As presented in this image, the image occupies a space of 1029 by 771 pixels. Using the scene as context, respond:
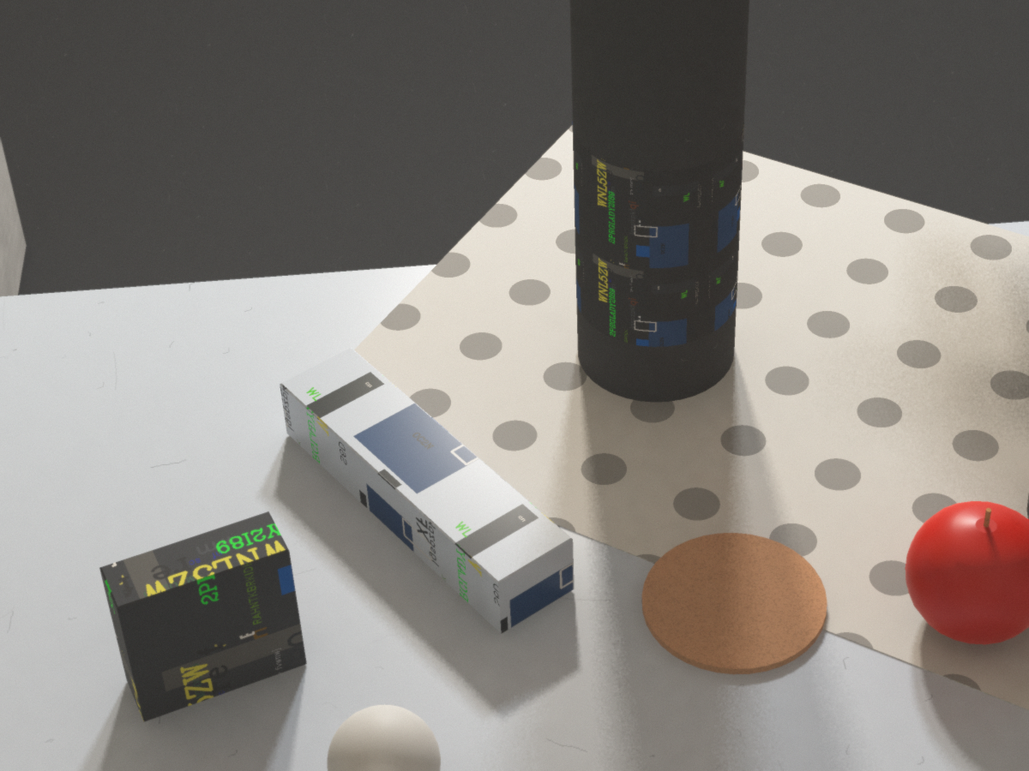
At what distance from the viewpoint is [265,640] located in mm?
1001

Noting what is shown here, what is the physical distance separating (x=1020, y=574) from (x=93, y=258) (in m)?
1.94

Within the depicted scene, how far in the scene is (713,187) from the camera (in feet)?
3.51

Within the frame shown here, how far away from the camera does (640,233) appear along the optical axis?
1.08m

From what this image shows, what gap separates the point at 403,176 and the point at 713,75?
72.61 inches

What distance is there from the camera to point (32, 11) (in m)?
3.20

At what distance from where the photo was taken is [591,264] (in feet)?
3.66

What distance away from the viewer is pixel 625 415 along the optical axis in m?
1.15

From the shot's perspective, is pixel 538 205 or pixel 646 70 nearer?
pixel 646 70

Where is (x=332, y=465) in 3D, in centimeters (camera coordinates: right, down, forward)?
(-9.6, 4.2, 111.4)

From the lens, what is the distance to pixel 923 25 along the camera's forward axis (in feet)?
10.11

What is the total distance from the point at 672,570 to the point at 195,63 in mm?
2164

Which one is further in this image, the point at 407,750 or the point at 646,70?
the point at 646,70

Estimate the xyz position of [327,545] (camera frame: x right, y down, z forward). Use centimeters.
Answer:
(-9.6, 8.2, 108.4)

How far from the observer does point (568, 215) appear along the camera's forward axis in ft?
4.22

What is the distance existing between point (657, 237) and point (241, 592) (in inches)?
11.14

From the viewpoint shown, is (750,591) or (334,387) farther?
(334,387)

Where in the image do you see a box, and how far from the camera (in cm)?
(205, 615), 97.4 cm
